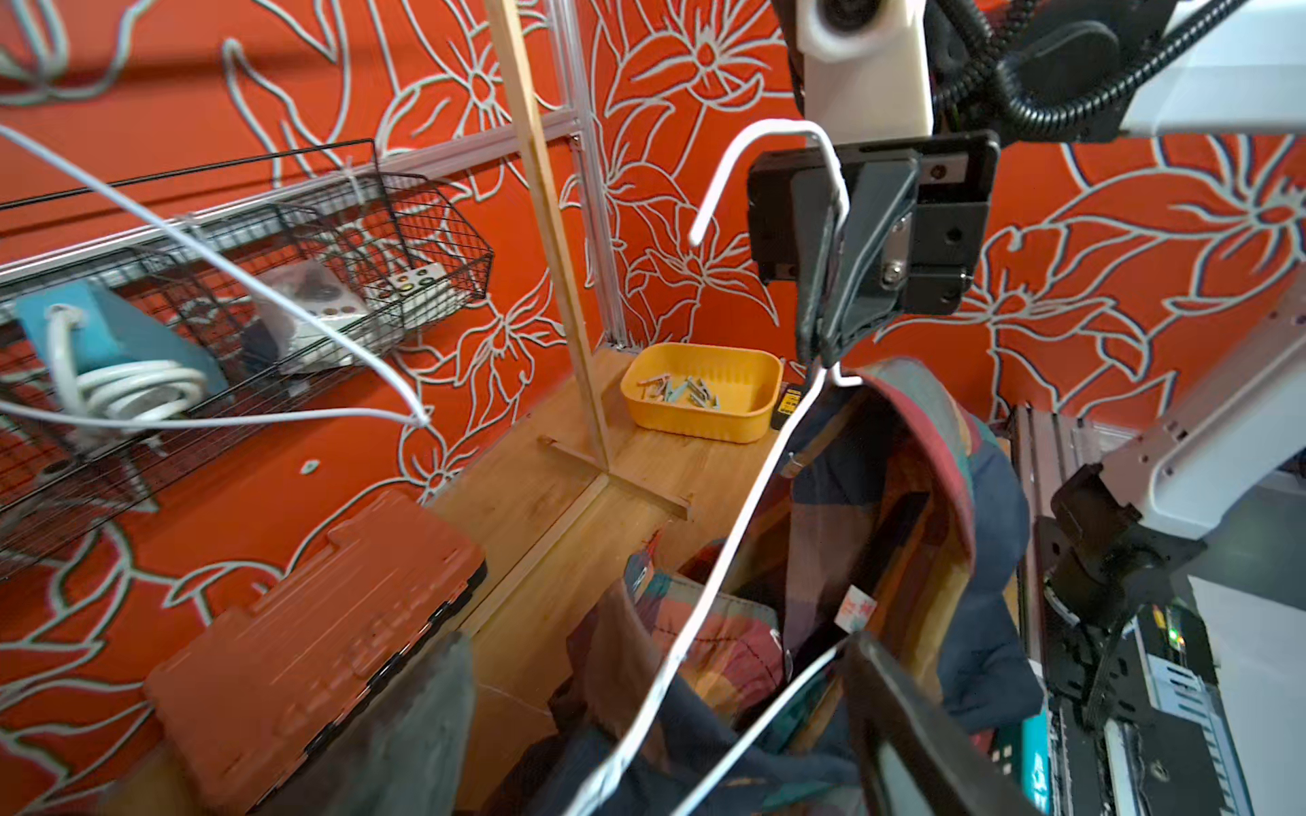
Operator: Compute the real length of the yellow plastic tray located at (741, 372). (in cm)
Robot: 25.1 cm.
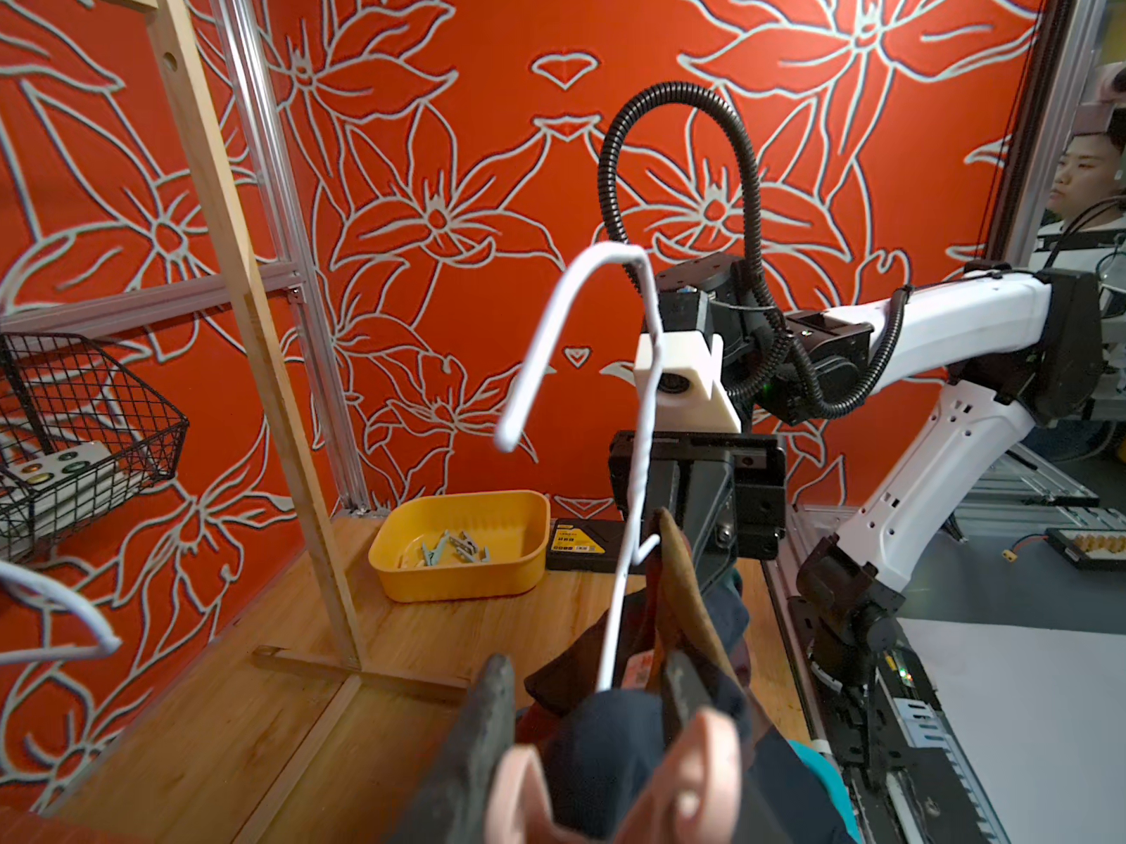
Operator: Compute the real length of the yellow tub located at (506, 520). (in cm)
Robot: 25.1 cm.
